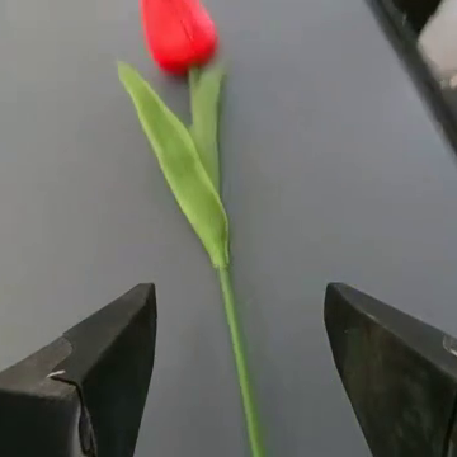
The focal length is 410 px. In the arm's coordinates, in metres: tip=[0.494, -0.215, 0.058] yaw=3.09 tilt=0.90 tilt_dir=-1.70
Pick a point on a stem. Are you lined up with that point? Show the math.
Stem: pixel (251, 418)
Spot straight below the gripper: (218, 355)
Error right in the picture ≈ 0.011 m
Error up in the picture ≈ -0.021 m
Picture right, in the arm's axes = (cos(yaw), sin(yaw)) = (cos(3.09), sin(3.09)) = (-0.999, 0.052)
Picture up, in the arm's axes = (-sin(yaw), cos(yaw)) = (-0.052, -0.999)
Move = error right × picture right + error up × picture up = 0.011 × (-0.999, 0.052) + (-0.021) × (-0.052, -0.999) = (-0.010, 0.022) m
New position = tip + move = (0.494, -0.215) + (-0.010, 0.022) = (0.484, -0.193) m
Length of the move = √((-0.010)² + 0.022²) = 0.024 m
Lined up (within 0.02 m)? 0.024 ≥ 0.02, so no
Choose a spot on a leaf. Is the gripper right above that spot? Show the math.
Leaf: pixel (169, 139)
Spot straight below the gripper: (218, 355)
Error right in the picture ≈ -0.021 m
Error up in the picture ≈ 0.086 m
Picture right, in the arm's axes = (cos(yaw), sin(yaw)) = (cos(3.09), sin(3.09)) = (-0.999, 0.052)
Picture up, in the arm's axes = (-sin(yaw), cos(yaw)) = (-0.052, -0.999)
Move = error right × picture right + error up × picture up = -0.021 × (-0.999, 0.052) + 0.086 × (-0.052, -0.999) = (0.017, -0.087) m
New position = tip + move = (0.494, -0.215) + (0.017, -0.087) = (0.511, -0.302) m
Length of the move = √(0.017² + (-0.087)²) = 0.089 m
Lined up (within 0.02 m)? 0.089 ≥ 0.02, so no
